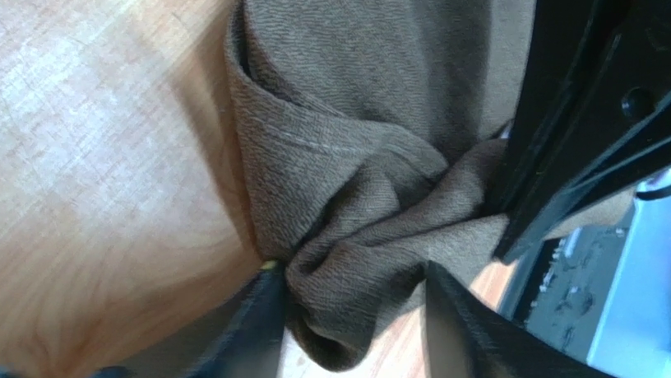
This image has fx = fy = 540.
- What's the depth of point (178, 187) in this frame?
(A) 27 cm
(B) 13 cm
(C) 59 cm
- (B) 13 cm
- Tell me the distance from the camera to point (608, 110).
(A) 15 cm
(B) 5 cm
(C) 3 cm
(D) 9 cm
- (A) 15 cm
- Report the depth value at point (303, 189).
(A) 46 cm
(B) 14 cm
(C) 26 cm
- (B) 14 cm
- I need to know which of point (465, 233) and point (590, 345) is farther from the camera.
(A) point (465, 233)
(B) point (590, 345)
- (B) point (590, 345)
- Find the distance between point (48, 149) and the camera.
(A) 16 cm
(B) 11 cm
- (B) 11 cm
- Find the distance between point (385, 201) and the camera.
(A) 53 cm
(B) 16 cm
(C) 29 cm
(D) 9 cm
- (B) 16 cm
- Not the pixel distance, the real one: how far is point (178, 187) from point (48, 149)?
(A) 6 cm
(B) 3 cm
(C) 1 cm
- (B) 3 cm
